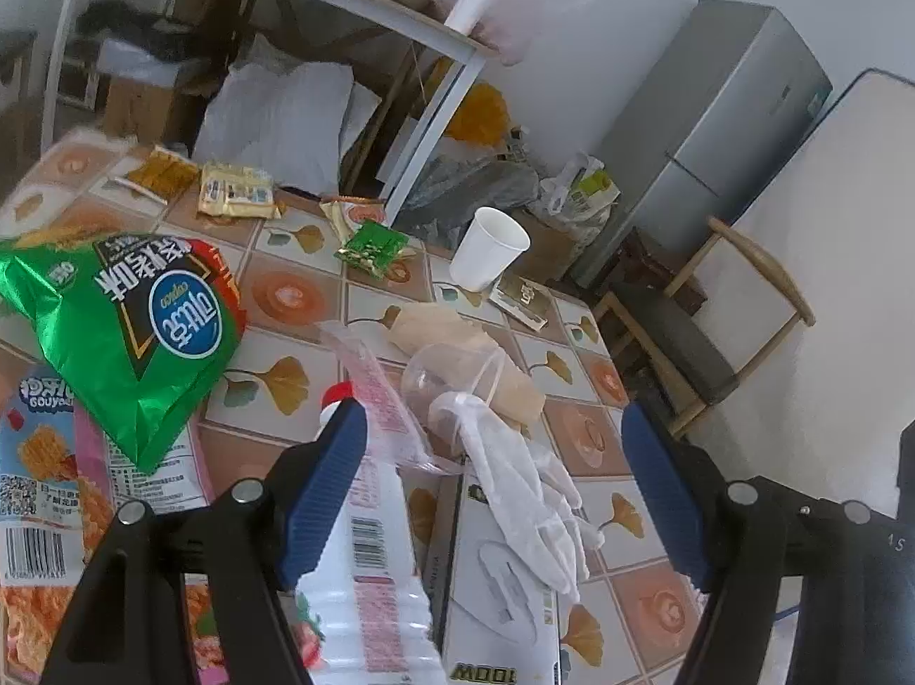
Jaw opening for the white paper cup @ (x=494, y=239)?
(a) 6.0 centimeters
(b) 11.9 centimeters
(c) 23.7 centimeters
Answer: (a)
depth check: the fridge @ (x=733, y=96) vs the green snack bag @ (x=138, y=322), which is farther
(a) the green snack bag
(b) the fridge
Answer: (b)
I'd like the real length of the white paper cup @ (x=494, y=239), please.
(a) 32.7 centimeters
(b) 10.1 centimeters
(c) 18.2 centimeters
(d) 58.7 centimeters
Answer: (b)
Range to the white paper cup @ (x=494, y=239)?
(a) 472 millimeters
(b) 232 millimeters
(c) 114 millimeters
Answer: (a)
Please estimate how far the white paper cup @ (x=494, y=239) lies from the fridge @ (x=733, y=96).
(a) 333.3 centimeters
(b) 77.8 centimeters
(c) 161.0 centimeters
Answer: (c)
